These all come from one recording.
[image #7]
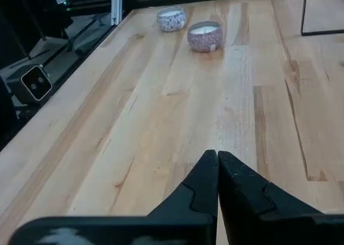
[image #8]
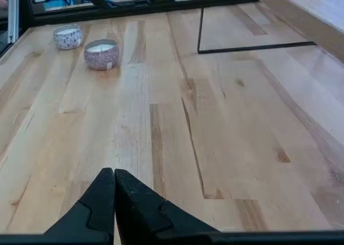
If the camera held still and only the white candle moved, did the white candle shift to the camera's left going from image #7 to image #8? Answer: yes
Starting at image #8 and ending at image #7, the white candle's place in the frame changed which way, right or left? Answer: right
